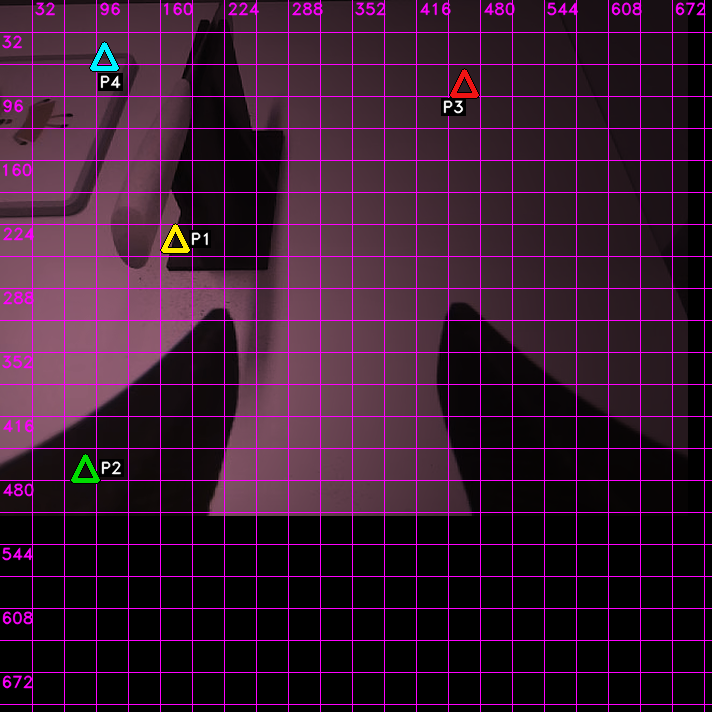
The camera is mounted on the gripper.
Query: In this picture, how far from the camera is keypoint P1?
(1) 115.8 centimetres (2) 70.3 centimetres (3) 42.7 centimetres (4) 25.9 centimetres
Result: (3)
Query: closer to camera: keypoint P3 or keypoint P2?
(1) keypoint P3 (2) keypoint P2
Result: (2)
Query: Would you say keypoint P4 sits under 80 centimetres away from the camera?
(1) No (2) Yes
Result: (2)
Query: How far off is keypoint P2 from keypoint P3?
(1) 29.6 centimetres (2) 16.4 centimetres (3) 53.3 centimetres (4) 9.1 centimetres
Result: (3)
